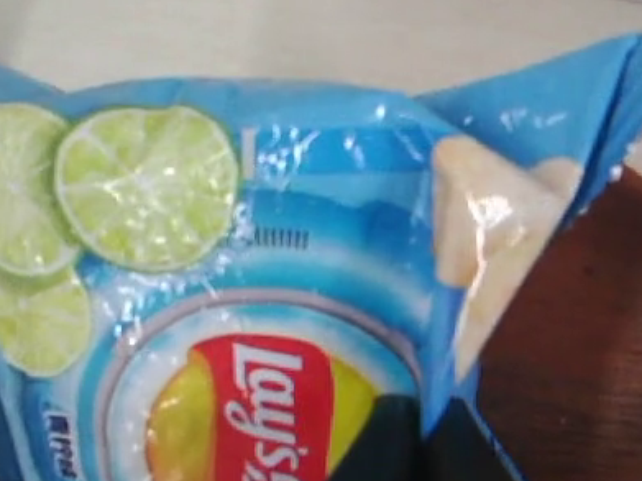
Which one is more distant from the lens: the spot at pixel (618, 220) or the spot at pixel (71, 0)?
the spot at pixel (71, 0)
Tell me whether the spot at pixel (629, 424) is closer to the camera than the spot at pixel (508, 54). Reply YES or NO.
YES
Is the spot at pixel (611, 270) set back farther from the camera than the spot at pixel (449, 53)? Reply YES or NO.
NO
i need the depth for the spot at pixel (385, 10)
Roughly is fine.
20 cm
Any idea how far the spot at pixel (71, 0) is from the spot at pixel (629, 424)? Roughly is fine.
18 cm
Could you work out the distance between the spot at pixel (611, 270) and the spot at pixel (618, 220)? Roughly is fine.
1 cm
